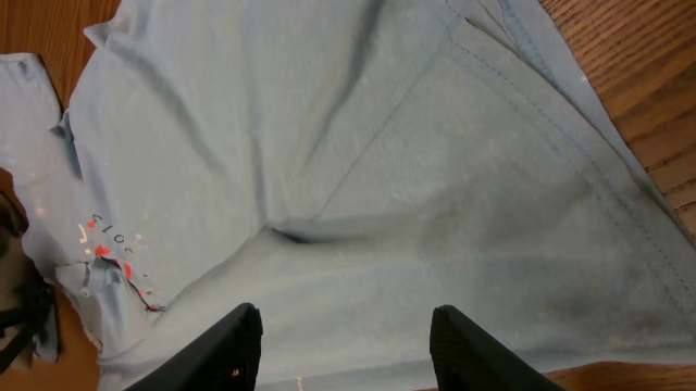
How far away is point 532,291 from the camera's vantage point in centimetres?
17.4

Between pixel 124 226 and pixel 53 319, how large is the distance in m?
0.428

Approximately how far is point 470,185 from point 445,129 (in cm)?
3.0

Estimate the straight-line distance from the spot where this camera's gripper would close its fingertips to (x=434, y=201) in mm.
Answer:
107

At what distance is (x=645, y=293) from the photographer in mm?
150

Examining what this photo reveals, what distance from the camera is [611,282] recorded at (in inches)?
6.09

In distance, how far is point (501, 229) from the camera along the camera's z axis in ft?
0.565

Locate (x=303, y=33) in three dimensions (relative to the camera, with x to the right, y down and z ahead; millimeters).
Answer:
(-22, -88, 192)

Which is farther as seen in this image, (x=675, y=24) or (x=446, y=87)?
(x=446, y=87)

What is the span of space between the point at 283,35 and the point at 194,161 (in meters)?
0.131

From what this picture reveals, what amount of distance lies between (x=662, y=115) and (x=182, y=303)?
396 millimetres

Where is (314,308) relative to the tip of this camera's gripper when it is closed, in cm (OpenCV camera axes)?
(-2.2, 5.0, 16.6)

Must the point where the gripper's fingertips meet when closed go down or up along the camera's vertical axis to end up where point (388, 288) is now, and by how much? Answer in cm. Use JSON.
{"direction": "down", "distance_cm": 2.4}

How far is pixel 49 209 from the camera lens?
1.544ft

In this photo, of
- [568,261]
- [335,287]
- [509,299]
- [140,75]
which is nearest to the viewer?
[568,261]

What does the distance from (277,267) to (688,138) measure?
0.237 m

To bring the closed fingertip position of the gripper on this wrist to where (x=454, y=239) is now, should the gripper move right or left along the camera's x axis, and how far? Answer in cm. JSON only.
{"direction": "right", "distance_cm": 5.8}

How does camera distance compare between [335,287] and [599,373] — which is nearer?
[599,373]

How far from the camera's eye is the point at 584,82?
5.41 inches

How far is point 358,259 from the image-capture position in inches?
8.83

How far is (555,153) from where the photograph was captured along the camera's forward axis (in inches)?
5.89

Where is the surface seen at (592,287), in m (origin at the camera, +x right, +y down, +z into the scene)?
(0.113, 0.043, 0.159)

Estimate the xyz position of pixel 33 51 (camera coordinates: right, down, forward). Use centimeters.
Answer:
(-31.6, -14.5, 35.5)

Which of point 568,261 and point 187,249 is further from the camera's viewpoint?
point 187,249

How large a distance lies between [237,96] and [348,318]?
16.9 centimetres

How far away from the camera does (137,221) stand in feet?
1.164

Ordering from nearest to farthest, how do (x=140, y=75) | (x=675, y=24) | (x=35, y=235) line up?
(x=675, y=24)
(x=140, y=75)
(x=35, y=235)
